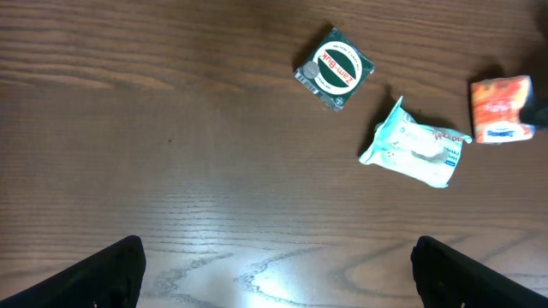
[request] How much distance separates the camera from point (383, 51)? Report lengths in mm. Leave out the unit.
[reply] 329
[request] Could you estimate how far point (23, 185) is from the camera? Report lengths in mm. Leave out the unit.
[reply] 279
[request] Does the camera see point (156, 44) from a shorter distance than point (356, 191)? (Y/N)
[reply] Y.
